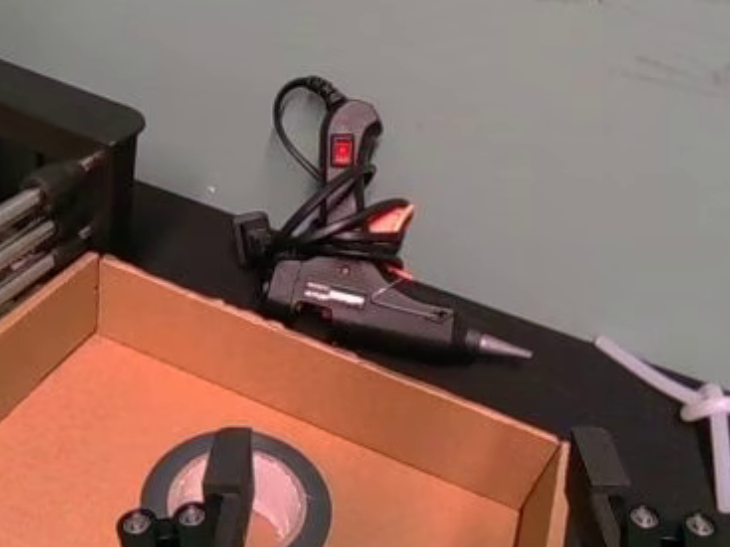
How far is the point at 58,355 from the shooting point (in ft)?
1.022

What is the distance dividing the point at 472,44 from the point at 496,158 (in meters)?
0.054

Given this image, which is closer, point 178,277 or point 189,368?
point 189,368

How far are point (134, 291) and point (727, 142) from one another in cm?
25.3

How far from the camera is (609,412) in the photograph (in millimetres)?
360

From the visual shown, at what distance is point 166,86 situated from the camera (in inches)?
15.97

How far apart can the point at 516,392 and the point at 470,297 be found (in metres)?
0.066

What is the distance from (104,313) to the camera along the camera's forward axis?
0.327m

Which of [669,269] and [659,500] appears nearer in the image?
[659,500]

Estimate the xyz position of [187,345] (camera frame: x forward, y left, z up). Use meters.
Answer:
(0.320, 0.071, -0.028)

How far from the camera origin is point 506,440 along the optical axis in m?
0.289

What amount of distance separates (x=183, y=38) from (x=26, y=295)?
16.2 cm

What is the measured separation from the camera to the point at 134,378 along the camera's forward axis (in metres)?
0.318

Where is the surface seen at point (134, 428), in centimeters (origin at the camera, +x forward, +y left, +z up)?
(29.9, 8.6, -5.8)

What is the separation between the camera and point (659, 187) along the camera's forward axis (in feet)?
1.125

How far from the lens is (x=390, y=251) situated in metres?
0.355

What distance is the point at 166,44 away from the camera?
39.3cm

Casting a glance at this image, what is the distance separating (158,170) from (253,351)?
6.66 inches

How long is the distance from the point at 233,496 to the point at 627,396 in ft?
0.833

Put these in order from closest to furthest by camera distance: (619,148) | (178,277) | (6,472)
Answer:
(6,472), (619,148), (178,277)

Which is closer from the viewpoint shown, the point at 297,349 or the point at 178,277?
the point at 297,349

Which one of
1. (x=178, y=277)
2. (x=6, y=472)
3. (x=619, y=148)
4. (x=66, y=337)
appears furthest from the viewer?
(x=178, y=277)

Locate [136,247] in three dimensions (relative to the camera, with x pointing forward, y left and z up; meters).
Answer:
(0.393, 0.114, 0.013)
